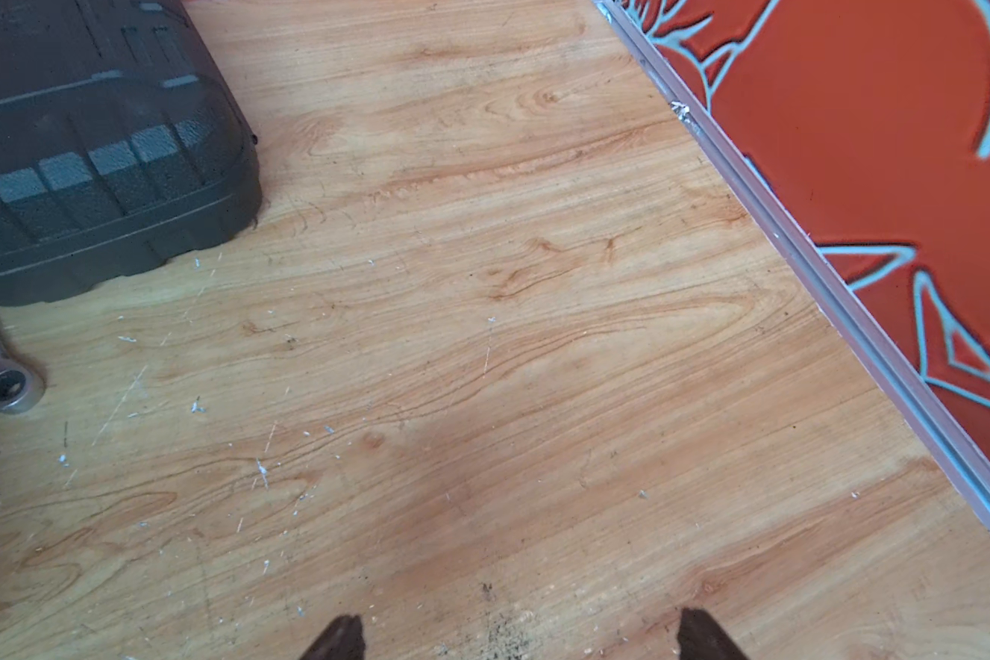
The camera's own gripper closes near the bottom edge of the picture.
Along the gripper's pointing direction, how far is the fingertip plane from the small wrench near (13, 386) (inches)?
About 5.0 in along the axis.
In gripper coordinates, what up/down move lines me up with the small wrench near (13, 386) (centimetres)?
Shift 2.1 cm down.
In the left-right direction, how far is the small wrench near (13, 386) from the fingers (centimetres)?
22.5 cm to the left or so.
